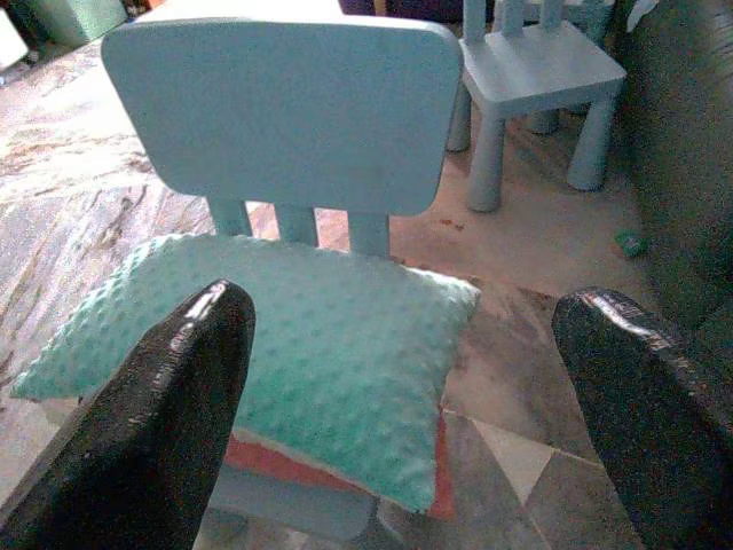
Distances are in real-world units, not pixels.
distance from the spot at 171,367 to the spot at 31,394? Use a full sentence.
As the crow flies, the spot at 171,367 to the spot at 31,394 is 51 centimetres.
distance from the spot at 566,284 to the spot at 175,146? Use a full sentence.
As the crow flies, the spot at 566,284 to the spot at 175,146 is 83 centimetres.
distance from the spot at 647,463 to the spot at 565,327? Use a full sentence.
As the crow flies, the spot at 647,463 to the spot at 565,327 is 3 centimetres.
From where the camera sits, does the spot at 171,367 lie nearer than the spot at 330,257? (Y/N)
Y.
